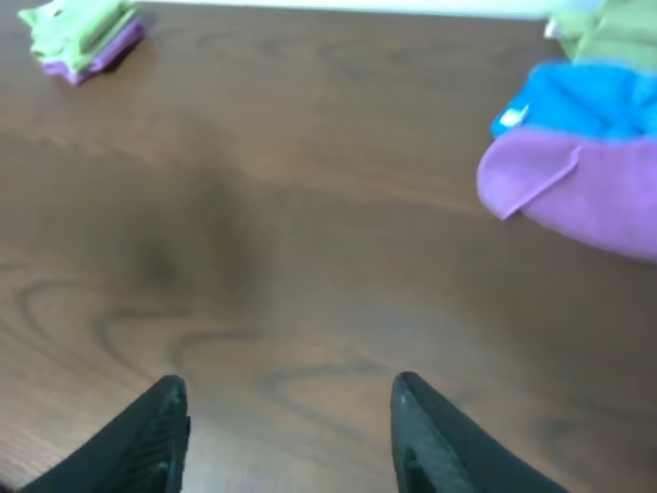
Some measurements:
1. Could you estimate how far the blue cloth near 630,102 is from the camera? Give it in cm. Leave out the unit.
47.4
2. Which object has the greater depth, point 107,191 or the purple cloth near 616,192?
point 107,191
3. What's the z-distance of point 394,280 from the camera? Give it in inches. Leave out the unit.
17.7
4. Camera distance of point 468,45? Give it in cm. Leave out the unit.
61.6
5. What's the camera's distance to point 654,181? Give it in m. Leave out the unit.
0.429
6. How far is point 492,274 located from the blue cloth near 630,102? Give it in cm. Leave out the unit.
22.8
